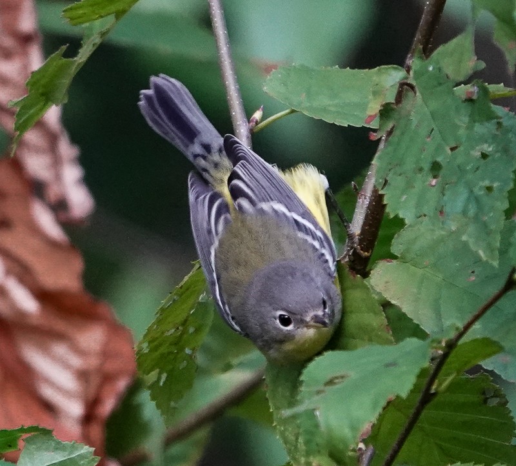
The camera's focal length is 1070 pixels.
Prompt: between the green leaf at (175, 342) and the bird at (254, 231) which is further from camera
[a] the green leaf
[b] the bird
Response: b

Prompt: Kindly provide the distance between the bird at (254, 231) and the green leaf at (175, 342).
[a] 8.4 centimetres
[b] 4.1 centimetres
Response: a

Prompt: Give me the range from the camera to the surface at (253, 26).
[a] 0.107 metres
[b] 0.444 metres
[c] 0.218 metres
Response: b

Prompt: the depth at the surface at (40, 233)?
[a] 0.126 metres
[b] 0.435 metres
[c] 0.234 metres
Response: b

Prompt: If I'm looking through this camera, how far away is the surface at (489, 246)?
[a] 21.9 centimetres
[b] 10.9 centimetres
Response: a

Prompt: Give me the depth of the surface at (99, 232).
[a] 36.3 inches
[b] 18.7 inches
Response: b

